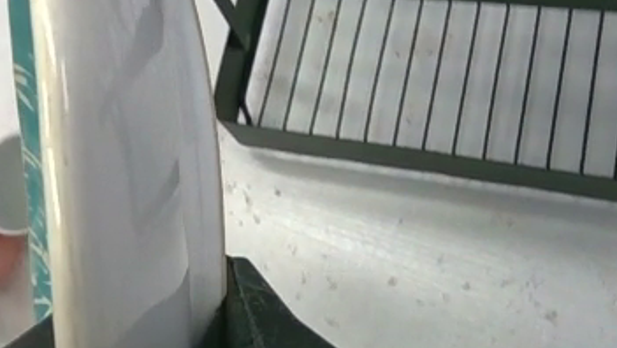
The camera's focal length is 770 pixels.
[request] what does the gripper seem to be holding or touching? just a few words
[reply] a white thing with a teal patterned side
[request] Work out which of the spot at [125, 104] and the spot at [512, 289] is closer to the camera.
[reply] spot at [125, 104]
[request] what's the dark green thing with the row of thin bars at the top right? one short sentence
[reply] it's a wire rack with a dark green frame.
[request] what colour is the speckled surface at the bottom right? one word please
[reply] white
